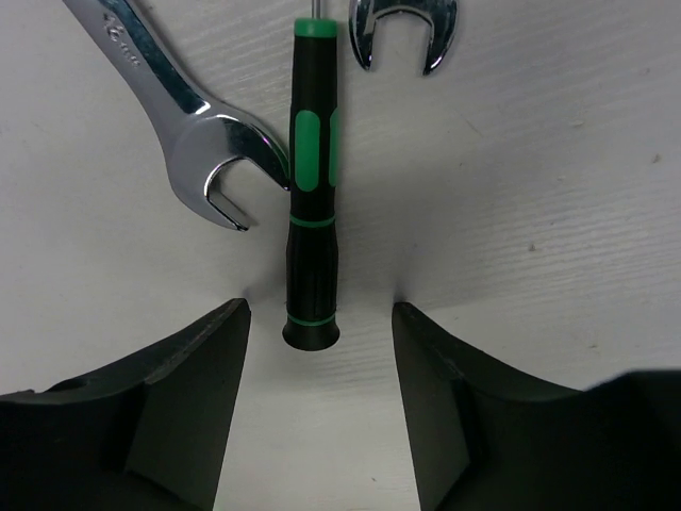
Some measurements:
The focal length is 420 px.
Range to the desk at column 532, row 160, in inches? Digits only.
4.4
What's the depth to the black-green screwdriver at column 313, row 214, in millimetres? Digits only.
115
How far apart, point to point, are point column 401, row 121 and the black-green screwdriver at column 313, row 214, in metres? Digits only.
0.034
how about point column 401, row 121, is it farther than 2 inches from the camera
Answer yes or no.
Yes.
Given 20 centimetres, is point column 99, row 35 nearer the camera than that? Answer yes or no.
Yes.
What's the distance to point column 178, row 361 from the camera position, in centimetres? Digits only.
8.9
